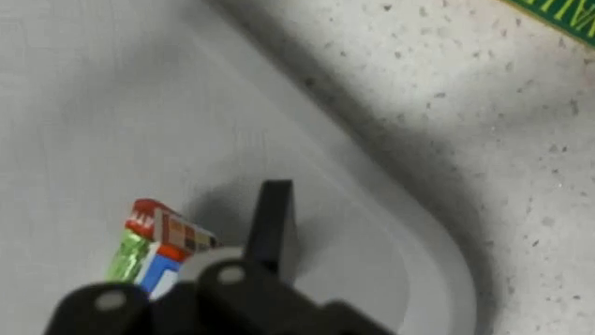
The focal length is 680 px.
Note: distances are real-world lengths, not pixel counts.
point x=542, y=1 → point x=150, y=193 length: 13.1 centimetres
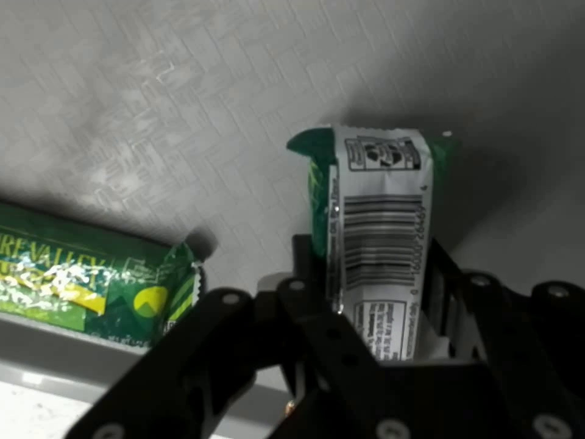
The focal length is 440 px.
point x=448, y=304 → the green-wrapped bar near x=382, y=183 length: 4.1 centimetres
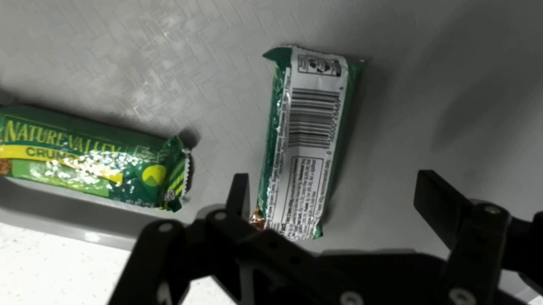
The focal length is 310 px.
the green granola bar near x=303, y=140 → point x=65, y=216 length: 16.1 centimetres
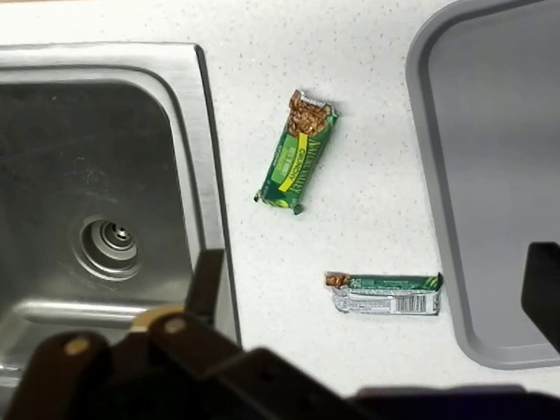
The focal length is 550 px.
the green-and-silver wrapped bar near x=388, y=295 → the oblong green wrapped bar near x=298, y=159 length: 19.9 centimetres
